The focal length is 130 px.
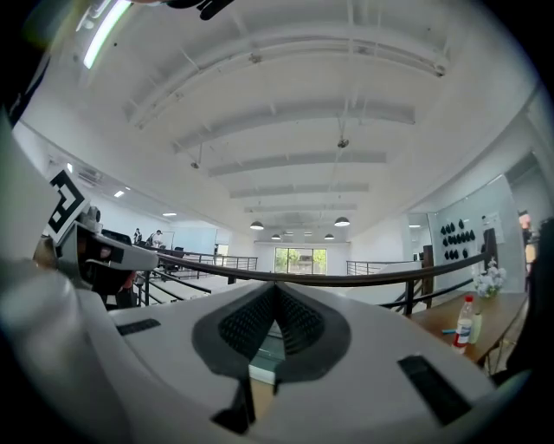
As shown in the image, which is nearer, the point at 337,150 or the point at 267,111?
the point at 267,111

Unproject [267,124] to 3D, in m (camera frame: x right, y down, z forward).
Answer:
(-0.186, -1.800, 2.161)

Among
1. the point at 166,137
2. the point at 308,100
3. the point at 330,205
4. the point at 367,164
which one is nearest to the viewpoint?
the point at 308,100

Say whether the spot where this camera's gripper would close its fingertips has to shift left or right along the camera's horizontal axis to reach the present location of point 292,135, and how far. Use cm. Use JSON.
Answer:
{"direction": "right", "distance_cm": 33.6}

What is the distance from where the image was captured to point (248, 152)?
3.21 meters

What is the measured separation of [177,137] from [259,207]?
4.33 meters

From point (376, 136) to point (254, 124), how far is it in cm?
272.4

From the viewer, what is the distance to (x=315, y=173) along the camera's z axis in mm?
3959

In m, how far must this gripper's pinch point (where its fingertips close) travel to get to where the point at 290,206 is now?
5.82

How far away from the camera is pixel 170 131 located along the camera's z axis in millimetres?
2214

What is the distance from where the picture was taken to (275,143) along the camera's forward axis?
291.0cm

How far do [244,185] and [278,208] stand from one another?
1.93 metres

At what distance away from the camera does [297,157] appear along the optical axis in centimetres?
335.7

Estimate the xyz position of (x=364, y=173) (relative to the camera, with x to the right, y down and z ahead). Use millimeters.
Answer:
(2732, -1440, 3516)

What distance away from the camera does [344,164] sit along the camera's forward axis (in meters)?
3.32

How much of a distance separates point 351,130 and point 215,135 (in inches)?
117.05

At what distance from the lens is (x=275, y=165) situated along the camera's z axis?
350.9 centimetres

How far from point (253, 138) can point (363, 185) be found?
157.52 inches

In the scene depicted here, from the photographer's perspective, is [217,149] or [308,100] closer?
[308,100]

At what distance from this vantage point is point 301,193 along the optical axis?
476.4 cm

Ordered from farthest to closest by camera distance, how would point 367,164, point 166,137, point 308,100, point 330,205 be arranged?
point 330,205 > point 367,164 > point 166,137 > point 308,100

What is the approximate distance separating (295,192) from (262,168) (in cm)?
163.2

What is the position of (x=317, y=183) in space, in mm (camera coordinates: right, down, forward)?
(1418, -1274, 4471)

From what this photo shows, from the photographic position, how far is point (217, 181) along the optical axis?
4.64 metres

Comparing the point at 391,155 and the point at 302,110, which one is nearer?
the point at 302,110

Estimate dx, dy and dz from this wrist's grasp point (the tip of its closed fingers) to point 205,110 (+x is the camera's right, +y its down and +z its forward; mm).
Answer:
(-1408, -2180, 1813)
